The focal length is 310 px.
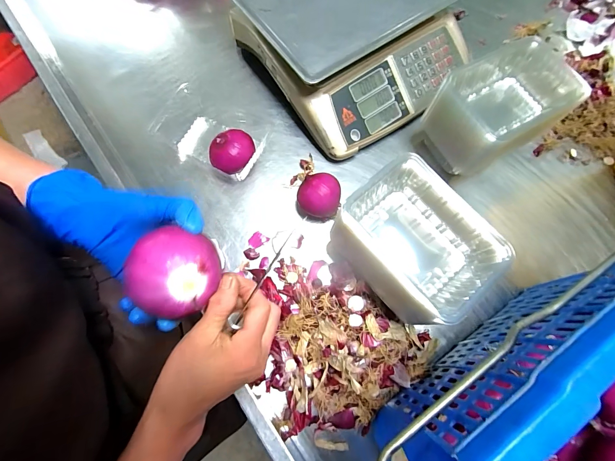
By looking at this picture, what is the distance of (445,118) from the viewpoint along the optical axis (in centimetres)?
47.4

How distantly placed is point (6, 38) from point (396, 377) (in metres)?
1.883

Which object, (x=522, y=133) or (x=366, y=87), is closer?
(x=522, y=133)

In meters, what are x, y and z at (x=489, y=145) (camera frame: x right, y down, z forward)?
(0.255, -0.120, 0.428)

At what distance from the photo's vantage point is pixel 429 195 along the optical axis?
15.25 inches

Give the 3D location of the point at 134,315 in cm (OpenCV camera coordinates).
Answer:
(-14.8, 7.3, 26.0)

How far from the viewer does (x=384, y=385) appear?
0.418 meters

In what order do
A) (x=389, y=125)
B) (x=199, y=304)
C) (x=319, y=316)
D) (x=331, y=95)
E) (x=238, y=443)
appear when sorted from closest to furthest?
(x=199, y=304)
(x=319, y=316)
(x=331, y=95)
(x=389, y=125)
(x=238, y=443)

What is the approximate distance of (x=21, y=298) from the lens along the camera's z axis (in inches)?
7.47

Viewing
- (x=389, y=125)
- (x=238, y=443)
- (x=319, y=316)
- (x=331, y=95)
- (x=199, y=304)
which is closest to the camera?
(x=199, y=304)

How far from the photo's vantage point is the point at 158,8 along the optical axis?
634 mm

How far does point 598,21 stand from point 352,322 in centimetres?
82.5

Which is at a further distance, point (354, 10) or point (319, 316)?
point (354, 10)

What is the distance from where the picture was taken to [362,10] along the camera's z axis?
526 millimetres

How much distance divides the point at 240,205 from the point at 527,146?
21.26 inches

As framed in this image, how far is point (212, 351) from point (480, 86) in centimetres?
54.7

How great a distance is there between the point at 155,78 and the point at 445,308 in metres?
0.634

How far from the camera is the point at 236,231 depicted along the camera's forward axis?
50.4cm

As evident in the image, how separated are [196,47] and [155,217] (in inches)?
19.31

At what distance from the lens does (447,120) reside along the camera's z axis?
46.9cm

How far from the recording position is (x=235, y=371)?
9.47 inches

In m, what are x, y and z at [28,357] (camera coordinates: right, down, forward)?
(-0.170, 0.078, 0.186)

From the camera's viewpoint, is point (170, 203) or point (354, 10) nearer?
point (170, 203)
